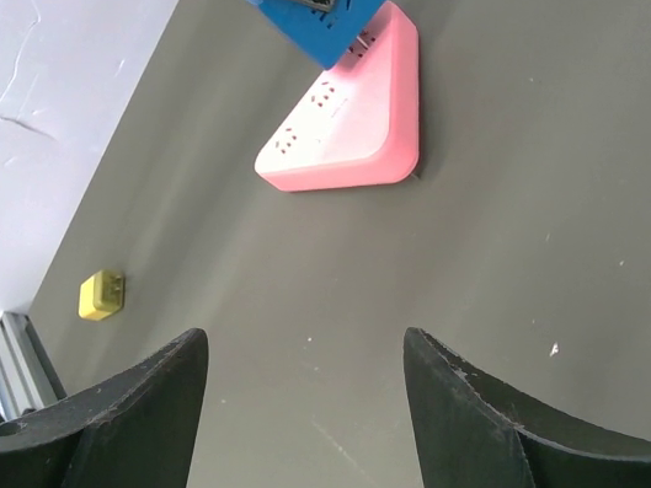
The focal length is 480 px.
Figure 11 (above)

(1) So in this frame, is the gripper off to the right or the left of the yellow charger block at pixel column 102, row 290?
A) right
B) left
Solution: A
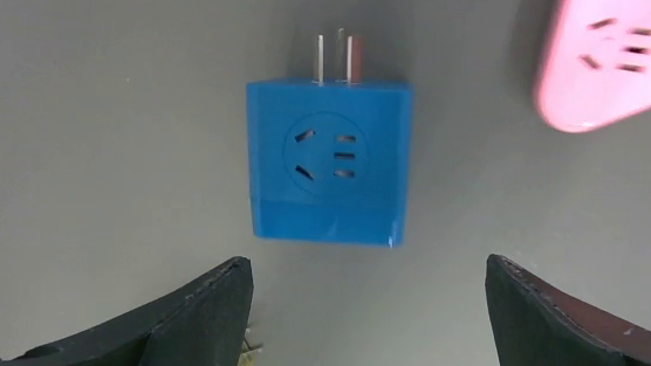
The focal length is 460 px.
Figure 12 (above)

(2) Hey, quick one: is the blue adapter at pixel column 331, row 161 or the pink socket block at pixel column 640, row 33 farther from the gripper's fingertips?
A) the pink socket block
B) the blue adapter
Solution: A
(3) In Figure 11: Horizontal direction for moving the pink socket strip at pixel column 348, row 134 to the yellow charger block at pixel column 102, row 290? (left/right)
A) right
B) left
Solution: B
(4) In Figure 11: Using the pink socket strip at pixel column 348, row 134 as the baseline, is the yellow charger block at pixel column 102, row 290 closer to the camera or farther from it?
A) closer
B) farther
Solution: B
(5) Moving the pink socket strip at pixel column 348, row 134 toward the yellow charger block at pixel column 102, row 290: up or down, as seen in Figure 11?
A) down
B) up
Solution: A
